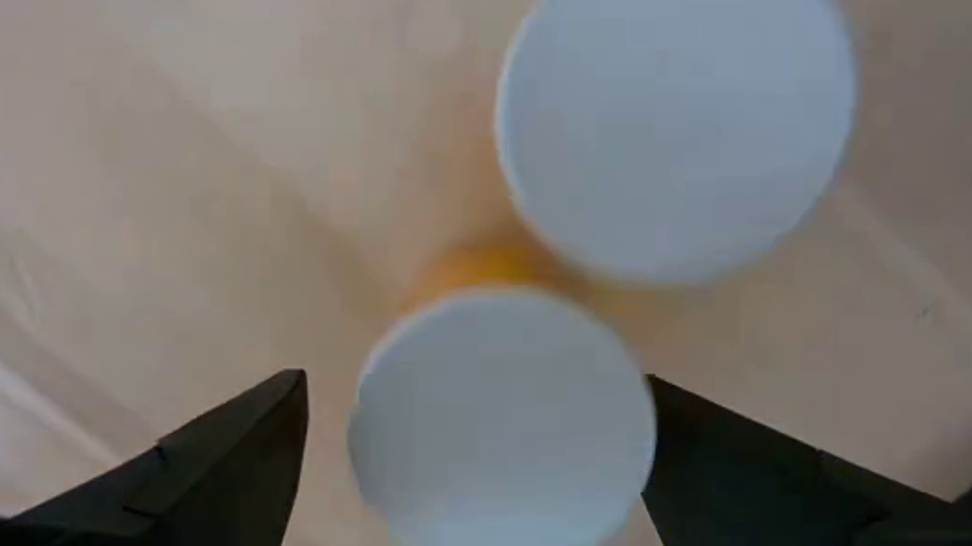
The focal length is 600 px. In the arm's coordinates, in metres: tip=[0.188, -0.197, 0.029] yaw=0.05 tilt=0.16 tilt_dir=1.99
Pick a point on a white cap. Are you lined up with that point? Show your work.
White cap: pixel (502, 430)
Spot straight below the gripper: (477, 401)
Gap right in the picture ≈ 0.003 m
Gap up in the picture ≈ 0.003 m
Picture right, in the arm's axes = (cos(yaw), sin(yaw)) = (cos(0.05), sin(0.05)) = (0.999, 0.050)
Picture up, in the arm's axes = (-sin(yaw), cos(yaw)) = (-0.050, 0.999)
Move = gap right · picture right + gap up · picture up = 0.003 · (0.999, 0.050) + 0.003 · (-0.050, 0.999) = (0.003, 0.003) m
Target = tip + move = (0.188, -0.197) + (0.003, 0.003) = (0.191, -0.194) m
Distance to move = √(0.003² + 0.003²) = 0.004 m
Lined up (within 0.02 m)? 0.004 < 0.02, so yes
